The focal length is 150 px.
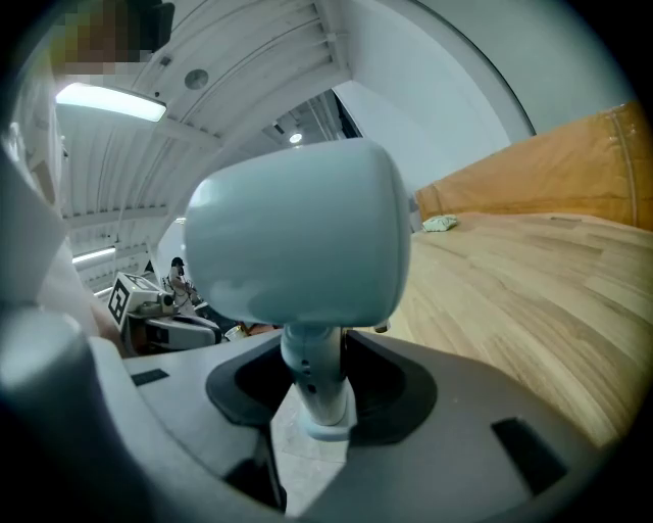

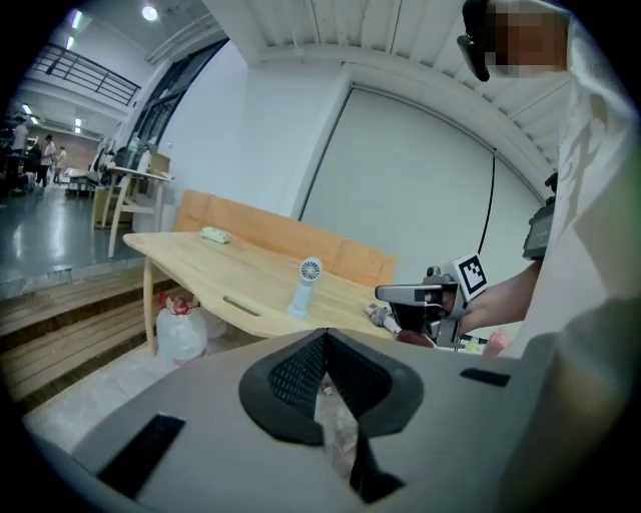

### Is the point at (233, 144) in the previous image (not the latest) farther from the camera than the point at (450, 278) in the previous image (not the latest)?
Yes

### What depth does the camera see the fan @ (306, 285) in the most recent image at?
Around 1.4 feet

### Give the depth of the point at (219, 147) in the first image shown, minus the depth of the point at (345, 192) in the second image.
1.5 feet

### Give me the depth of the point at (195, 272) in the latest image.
Around 1.4 feet

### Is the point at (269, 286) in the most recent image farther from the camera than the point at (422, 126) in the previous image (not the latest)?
No

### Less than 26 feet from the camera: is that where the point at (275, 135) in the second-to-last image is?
Yes

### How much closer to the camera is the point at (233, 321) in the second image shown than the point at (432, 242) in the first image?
0.9 feet

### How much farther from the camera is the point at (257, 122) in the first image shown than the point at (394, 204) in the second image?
1.3 feet

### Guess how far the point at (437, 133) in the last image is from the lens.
Around 3.4 feet

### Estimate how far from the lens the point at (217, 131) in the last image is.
Around 3.7 feet

